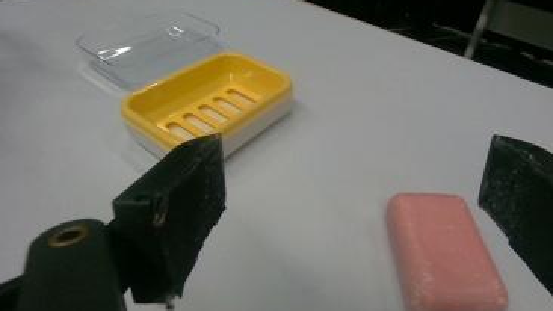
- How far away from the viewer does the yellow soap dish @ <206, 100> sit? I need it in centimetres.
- about 30.9cm
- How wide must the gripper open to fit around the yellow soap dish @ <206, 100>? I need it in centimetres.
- about 13.8cm
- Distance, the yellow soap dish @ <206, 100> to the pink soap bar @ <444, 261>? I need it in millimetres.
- about 242mm
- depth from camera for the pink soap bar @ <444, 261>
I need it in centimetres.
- about 18.6cm
